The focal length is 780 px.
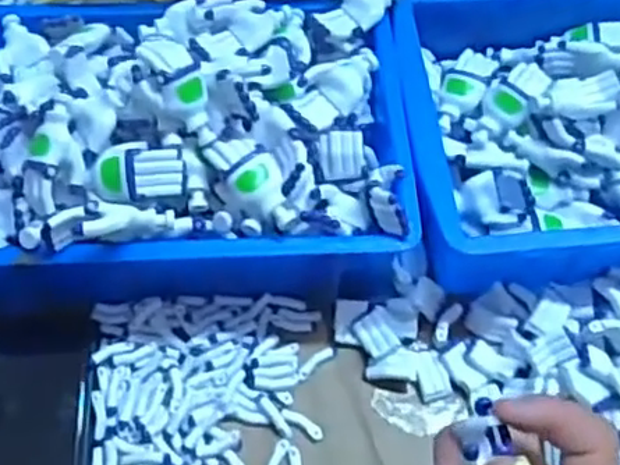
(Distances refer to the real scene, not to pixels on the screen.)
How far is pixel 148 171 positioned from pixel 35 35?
12.8 centimetres

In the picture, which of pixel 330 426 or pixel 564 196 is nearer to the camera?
pixel 330 426

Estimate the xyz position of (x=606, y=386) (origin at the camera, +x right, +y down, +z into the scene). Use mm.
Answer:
(147, 75, 404)

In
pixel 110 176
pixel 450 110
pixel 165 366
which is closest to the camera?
pixel 110 176

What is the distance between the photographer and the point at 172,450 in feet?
1.303

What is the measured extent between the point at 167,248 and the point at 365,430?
13.7cm

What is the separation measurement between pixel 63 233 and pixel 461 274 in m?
0.210

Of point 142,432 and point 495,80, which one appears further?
point 495,80

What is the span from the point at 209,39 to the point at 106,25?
0.059 metres

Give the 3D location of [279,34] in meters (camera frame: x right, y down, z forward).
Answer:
(-0.017, -0.112, 0.429)

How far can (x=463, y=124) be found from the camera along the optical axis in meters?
0.463

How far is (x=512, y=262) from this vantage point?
430 mm

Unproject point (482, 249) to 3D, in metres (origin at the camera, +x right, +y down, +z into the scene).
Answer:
(0.085, 0.008, 0.393)

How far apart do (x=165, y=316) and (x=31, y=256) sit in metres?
0.084

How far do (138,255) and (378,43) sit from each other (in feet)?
0.605

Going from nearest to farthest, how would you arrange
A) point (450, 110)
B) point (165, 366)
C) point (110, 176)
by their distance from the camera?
point (110, 176) → point (165, 366) → point (450, 110)

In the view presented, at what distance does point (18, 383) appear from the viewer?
1.410 feet

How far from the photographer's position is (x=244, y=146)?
1.242 feet

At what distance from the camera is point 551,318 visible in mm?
414

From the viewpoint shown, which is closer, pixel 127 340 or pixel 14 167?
pixel 14 167

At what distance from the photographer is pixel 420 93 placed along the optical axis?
16.95 inches

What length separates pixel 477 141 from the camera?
45.8cm

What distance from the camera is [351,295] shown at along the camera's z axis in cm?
43.8
